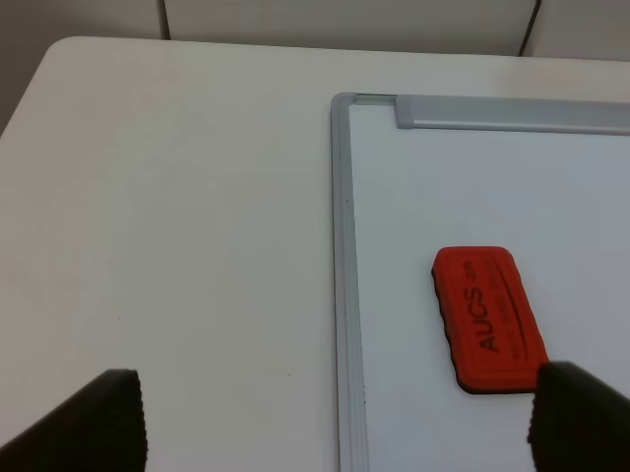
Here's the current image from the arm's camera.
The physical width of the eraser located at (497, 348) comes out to 60 millimeters.
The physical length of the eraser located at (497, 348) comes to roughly 110 millimeters.
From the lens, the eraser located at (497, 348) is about 394 millimeters away.
